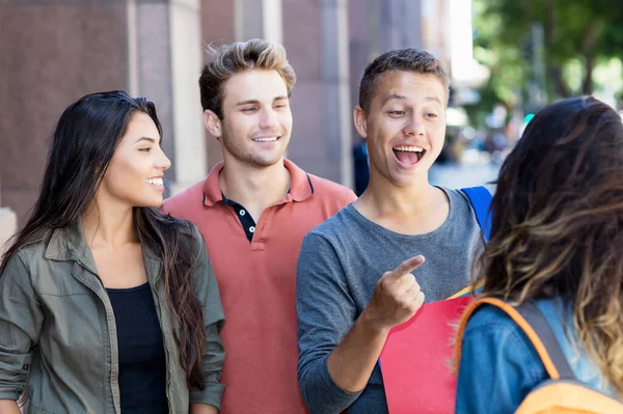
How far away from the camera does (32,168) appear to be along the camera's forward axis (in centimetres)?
658

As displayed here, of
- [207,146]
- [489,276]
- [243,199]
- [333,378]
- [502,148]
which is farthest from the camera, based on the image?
[502,148]

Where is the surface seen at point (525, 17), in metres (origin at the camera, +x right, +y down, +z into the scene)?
(8.86, -7.85, 38.19)

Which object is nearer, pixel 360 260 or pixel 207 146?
pixel 360 260

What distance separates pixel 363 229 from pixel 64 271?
1.07 meters

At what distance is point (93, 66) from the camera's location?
6.48m

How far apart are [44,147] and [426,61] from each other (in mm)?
3988

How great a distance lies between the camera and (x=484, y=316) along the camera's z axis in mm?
2002

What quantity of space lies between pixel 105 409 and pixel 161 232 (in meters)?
0.70

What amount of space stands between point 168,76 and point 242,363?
3482 millimetres

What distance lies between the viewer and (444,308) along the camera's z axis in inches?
112

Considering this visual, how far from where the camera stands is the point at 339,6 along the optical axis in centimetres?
1444

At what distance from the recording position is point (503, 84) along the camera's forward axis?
63188mm

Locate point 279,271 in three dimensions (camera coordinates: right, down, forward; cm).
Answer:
(-13, 26, 367)

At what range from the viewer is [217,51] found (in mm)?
4191

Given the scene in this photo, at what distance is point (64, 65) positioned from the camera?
6508 millimetres

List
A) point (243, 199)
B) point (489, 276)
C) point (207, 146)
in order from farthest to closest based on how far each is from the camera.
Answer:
point (207, 146) → point (243, 199) → point (489, 276)

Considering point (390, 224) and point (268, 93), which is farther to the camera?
point (268, 93)

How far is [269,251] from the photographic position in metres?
3.71

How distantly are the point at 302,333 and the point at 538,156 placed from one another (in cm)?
119

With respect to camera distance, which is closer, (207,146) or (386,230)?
(386,230)

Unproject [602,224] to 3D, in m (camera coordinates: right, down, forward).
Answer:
(0.64, 0.04, 2.02)

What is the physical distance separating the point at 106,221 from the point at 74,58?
334 centimetres
